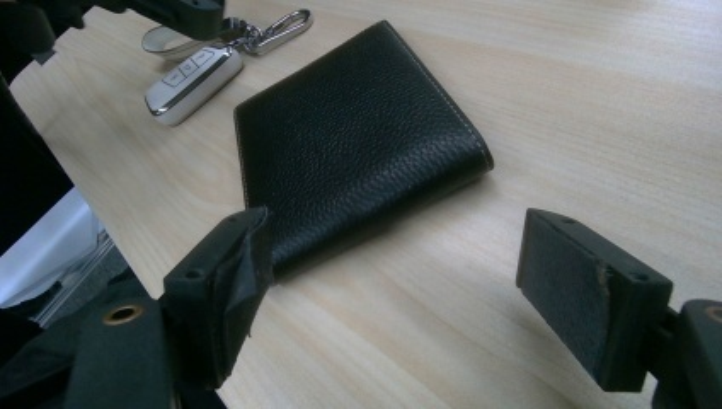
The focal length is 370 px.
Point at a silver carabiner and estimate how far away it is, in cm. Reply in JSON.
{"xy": [293, 23], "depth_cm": 24.9}
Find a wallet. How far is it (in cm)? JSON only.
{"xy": [361, 144], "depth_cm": 15.5}
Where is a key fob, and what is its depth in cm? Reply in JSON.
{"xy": [176, 96], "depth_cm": 22.9}
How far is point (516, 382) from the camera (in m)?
0.11
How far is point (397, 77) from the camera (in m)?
0.17
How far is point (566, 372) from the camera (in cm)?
10.8
